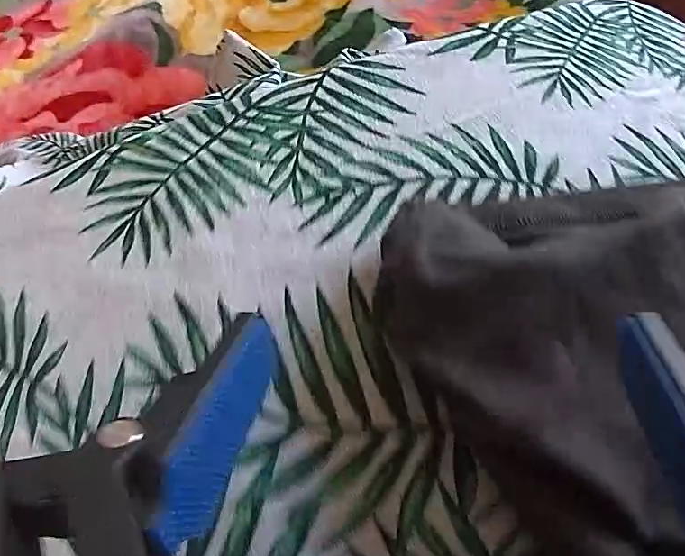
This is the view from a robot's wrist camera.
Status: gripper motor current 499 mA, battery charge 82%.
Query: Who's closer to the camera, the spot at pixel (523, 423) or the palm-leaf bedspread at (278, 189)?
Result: spot at pixel (523, 423)
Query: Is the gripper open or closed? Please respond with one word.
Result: Open
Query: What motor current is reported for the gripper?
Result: 499 mA
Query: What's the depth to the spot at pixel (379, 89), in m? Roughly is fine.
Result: 0.25
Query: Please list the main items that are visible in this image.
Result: Dark cloth item, leaf-print fabric, floral fabric, gripper jaws
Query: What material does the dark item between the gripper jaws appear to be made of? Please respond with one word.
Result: Fabric
